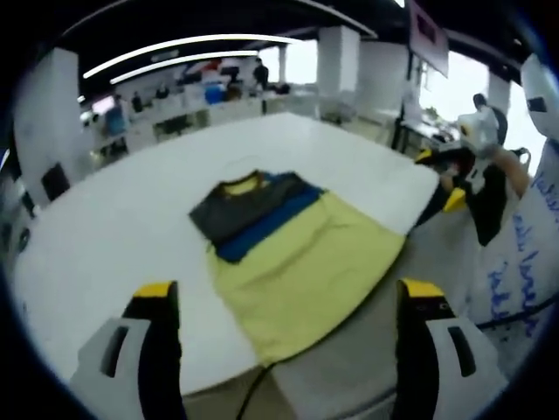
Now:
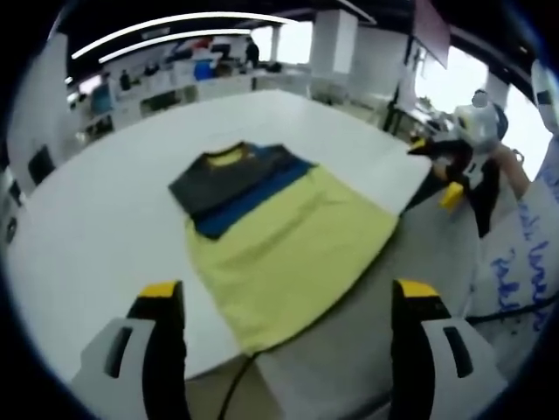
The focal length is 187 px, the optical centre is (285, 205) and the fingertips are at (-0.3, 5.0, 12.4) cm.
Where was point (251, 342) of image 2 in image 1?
[267, 355]
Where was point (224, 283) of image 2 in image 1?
[243, 303]
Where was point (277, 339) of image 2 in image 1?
[291, 352]
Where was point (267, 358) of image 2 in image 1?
[282, 368]
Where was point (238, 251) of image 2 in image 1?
[255, 274]
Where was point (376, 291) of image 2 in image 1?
[382, 308]
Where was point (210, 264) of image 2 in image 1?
[229, 286]
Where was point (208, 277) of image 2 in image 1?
[228, 298]
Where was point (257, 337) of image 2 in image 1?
[272, 350]
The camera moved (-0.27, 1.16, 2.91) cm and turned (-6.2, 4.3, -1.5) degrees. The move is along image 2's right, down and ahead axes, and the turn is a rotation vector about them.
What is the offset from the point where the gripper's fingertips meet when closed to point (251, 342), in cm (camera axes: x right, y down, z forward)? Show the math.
Same point in image 1: (267, 355)
Lens distortion: too large to triangulate
Depth ≈ 17.9 cm
Right of the camera ≈ -4.2 cm
Down from the camera ≈ 16.7 cm
From the fingertips = (right, down, depth) - fingertips = (-4.2, 16.7, 17.9) - (-0.3, 5.0, 12.4) = (-3.9, 11.7, 5.5) cm
Is that point where the fingertips would close? no
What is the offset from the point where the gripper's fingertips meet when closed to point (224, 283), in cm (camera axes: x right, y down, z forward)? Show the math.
Same point in image 1: (243, 303)
Lens distortion: too large to triangulate
Depth ≈ 23.4 cm
Right of the camera ≈ -8.5 cm
Down from the camera ≈ 10.8 cm
From the fingertips = (right, down, depth) - fingertips = (-8.5, 10.8, 23.4) - (-0.3, 5.0, 12.4) = (-8.2, 5.8, 11.0) cm
Is that point where the fingertips would close? no
